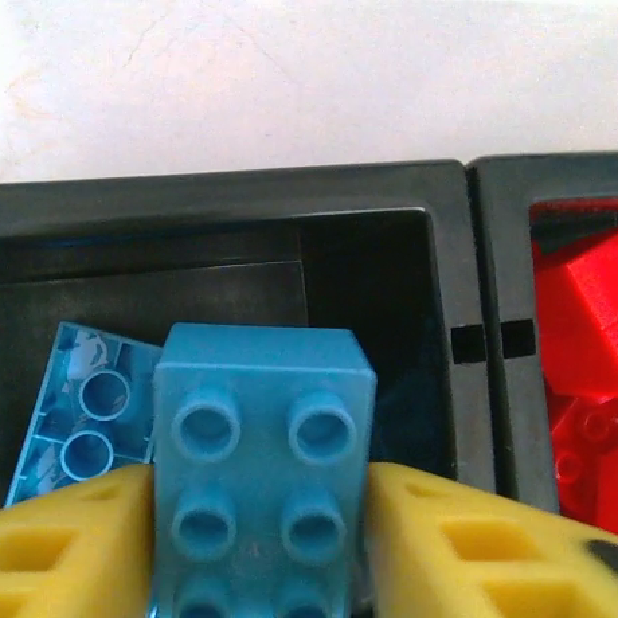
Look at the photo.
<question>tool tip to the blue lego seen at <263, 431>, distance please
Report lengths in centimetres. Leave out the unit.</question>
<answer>2.1</answer>
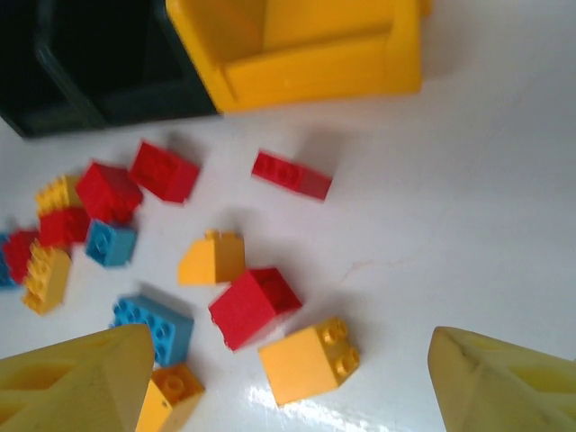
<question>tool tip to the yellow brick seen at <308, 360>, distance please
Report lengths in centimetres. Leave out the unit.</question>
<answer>9.4</answer>
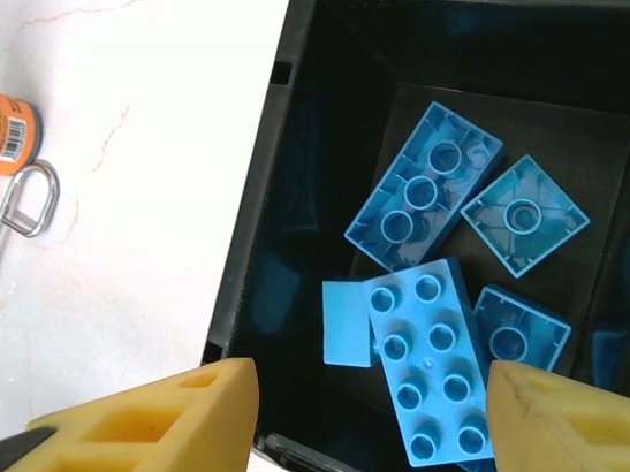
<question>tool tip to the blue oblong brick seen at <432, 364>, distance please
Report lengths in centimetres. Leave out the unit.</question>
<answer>6.2</answer>
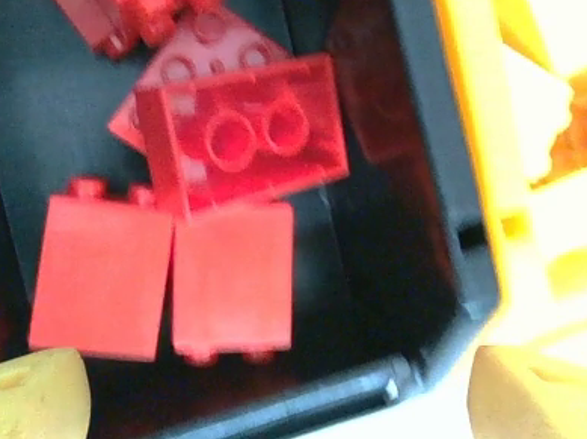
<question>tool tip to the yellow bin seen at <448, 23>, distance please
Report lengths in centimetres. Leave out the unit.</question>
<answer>7.8</answer>
